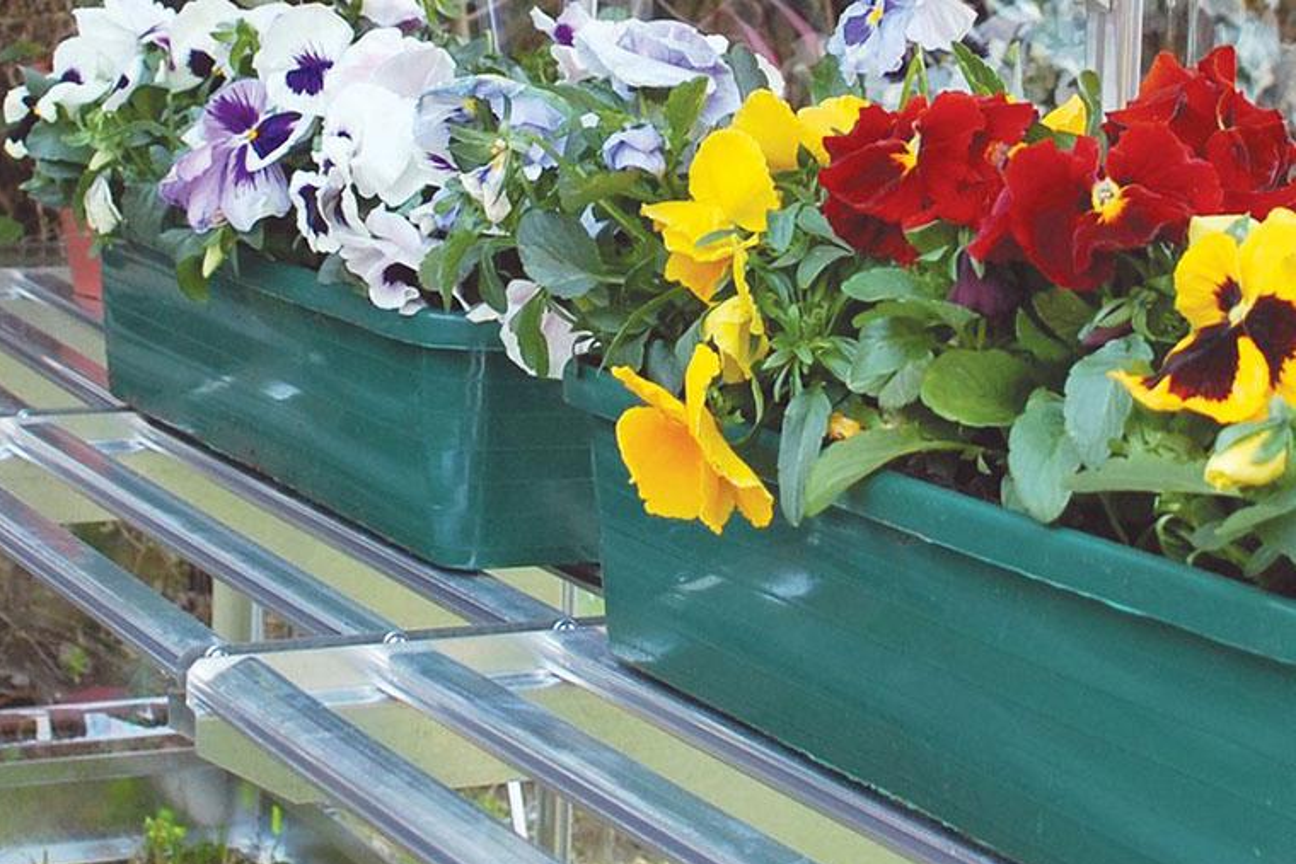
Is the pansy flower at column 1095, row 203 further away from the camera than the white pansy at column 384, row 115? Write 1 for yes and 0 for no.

0

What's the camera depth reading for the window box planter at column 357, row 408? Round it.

6 ft

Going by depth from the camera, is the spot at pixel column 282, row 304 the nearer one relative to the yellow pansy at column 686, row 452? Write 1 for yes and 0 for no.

0

